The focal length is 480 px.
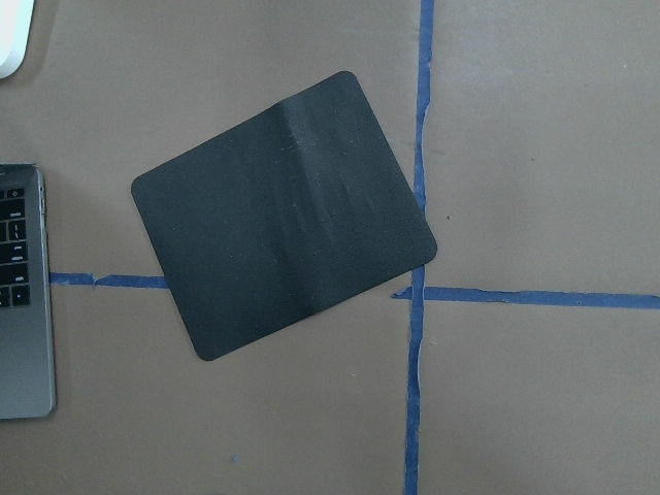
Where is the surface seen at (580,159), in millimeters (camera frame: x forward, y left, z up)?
(348, -182, 63)

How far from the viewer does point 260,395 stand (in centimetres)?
37.7

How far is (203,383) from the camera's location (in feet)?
1.262

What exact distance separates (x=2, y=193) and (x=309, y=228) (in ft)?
0.895

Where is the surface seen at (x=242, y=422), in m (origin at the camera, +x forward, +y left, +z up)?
(0.378, 0.070, -0.140)

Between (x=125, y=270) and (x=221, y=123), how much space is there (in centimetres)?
14.8

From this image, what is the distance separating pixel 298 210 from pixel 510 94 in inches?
7.23

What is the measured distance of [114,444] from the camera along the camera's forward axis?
15.52 inches

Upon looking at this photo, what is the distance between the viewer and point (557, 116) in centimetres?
35.2

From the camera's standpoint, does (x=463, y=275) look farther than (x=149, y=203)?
No

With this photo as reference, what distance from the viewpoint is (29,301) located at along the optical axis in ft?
1.329

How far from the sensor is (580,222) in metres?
0.346

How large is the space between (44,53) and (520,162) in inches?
16.48

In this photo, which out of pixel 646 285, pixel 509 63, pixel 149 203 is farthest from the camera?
pixel 149 203

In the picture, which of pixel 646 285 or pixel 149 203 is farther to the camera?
pixel 149 203

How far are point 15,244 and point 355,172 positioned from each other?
0.976 feet

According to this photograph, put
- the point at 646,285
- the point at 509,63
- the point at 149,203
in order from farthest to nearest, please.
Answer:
the point at 149,203 > the point at 509,63 > the point at 646,285

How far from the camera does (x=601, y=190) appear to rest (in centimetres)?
34.4

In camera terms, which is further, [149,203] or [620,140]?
[149,203]

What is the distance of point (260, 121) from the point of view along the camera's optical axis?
0.388 m

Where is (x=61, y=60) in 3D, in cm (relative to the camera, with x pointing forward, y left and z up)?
(42.3, 24.0, 16.5)

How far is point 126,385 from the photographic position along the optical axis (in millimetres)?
395

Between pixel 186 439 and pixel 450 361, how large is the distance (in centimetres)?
21.9
